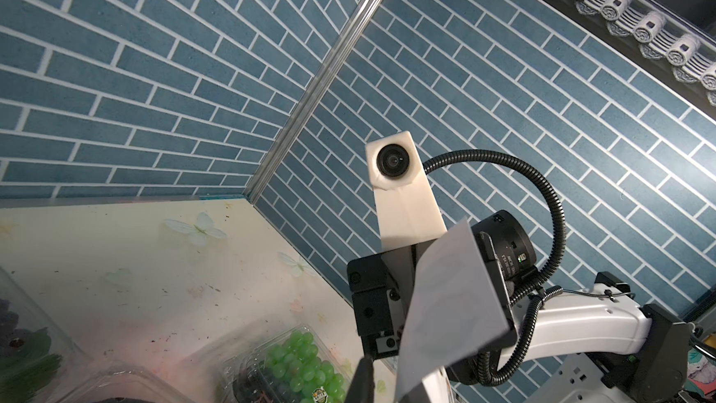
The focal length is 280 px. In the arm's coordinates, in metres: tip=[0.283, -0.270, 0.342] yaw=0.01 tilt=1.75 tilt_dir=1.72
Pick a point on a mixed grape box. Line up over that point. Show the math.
Mixed grape box: pixel (294, 369)
Going straight down, the gripper lands: below the image
Gap right in the image ≈ -0.025 m
Gap up in the image ≈ -0.009 m (as if seen from straight overhead; perspective puts the point's pixel above the landing spot)
Image right, in the arm's axes = (cos(yaw), sin(yaw)) = (cos(0.01), sin(0.01)) = (1.000, 0.010)
Image up, in the arm's axes = (-sin(yaw), cos(yaw)) = (-0.010, 1.000)
Move = gap right × image right + gap up × image up = -0.025 × (1.000, 0.010) + (-0.009) × (-0.010, 1.000) = (-0.025, -0.009) m
Target = tip + move = (0.283, -0.270) + (-0.025, -0.009) = (0.258, -0.279) m
Distance to move = √((-0.025)² + (-0.009)²) = 0.027 m
Lined up before moving (within 0.02 m)? 0.027 ≥ 0.02, so no
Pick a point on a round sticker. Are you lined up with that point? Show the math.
Round sticker: pixel (317, 396)
Going straight down, the gripper lands: below the image
Gap right in the image ≈ 0.076 m
Gap up in the image ≈ 0.208 m
Image right, in the arm's axes = (cos(yaw), sin(yaw)) = (cos(0.01), sin(0.01)) = (1.000, 0.010)
Image up, in the arm's axes = (-sin(yaw), cos(yaw)) = (-0.010, 1.000)
Move = gap right × image right + gap up × image up = 0.076 × (1.000, 0.010) + 0.208 × (-0.010, 1.000) = (0.074, 0.209) m
Target = tip + move = (0.283, -0.270) + (0.074, 0.209) = (0.357, -0.061) m
Distance to move = √(0.074² + 0.209²) = 0.222 m
Lined up (within 0.02 m)? 0.222 ≥ 0.02, so no
